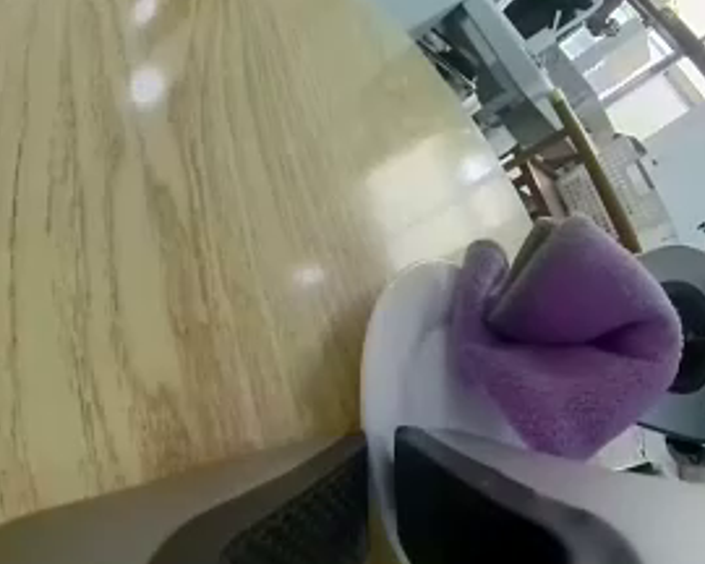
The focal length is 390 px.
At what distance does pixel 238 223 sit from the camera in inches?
4.66

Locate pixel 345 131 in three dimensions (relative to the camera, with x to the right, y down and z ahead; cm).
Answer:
(-0.4, -7.5, 18.7)

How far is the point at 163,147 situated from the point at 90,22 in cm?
5.4

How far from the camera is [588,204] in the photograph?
826mm

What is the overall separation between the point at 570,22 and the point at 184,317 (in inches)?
51.65

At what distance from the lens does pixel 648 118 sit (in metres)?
4.129

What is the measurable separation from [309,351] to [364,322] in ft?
0.101

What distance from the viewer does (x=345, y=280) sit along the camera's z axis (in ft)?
0.474

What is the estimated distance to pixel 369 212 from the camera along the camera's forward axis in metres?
0.172

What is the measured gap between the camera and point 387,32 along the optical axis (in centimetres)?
32.6

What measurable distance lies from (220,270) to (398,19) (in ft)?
2.690

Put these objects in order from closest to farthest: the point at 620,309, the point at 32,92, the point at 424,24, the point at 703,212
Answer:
the point at 32,92 < the point at 620,309 < the point at 424,24 < the point at 703,212

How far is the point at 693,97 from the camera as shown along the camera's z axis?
368.2cm

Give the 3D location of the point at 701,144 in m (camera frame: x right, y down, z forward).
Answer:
(4.241, -1.566, 3.544)

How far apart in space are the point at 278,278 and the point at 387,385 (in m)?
0.051

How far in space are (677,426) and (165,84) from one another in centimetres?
25.9

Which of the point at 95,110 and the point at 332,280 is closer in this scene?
the point at 95,110

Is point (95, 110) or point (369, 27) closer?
point (95, 110)

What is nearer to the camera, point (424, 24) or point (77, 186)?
point (77, 186)

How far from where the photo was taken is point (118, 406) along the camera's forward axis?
0.077 metres

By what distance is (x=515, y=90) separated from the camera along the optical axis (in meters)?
0.632

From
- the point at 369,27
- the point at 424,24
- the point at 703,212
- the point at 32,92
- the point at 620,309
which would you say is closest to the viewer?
the point at 32,92

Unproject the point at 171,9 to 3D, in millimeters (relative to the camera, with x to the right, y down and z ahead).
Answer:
(-75, -106, 129)
